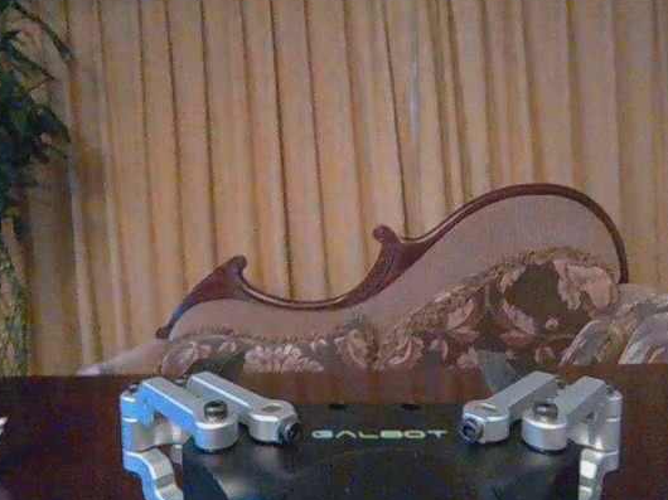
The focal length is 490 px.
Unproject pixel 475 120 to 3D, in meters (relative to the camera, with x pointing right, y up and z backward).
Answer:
(0.644, 0.589, -2.220)

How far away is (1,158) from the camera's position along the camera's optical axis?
186.0 centimetres

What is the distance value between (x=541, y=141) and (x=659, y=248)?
2.303ft

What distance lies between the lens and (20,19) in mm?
2189

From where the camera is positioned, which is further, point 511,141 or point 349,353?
point 511,141

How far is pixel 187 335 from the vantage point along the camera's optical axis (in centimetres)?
165.6

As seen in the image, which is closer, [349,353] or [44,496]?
[44,496]

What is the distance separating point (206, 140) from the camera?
7.902 feet

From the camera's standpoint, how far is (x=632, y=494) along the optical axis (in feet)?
1.03

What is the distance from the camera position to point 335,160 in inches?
91.15

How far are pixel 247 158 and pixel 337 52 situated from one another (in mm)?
650

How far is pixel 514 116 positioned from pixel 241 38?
1.33 m

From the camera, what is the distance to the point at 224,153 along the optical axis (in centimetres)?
239.6

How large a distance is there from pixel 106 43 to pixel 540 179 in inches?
86.99

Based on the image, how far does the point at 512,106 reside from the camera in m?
2.20

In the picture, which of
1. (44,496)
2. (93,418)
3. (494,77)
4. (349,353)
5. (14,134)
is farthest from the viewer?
(494,77)

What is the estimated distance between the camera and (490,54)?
219.7 cm

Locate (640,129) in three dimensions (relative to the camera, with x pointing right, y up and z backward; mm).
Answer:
(1335, 527, -2109)

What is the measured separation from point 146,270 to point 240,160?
74.3 centimetres

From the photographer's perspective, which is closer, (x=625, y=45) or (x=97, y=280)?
(x=625, y=45)

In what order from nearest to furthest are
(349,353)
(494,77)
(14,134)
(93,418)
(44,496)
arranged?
(44,496), (93,418), (349,353), (14,134), (494,77)

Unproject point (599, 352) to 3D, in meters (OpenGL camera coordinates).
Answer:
(0.572, -0.220, -1.052)

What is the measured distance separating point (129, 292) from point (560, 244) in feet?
6.65
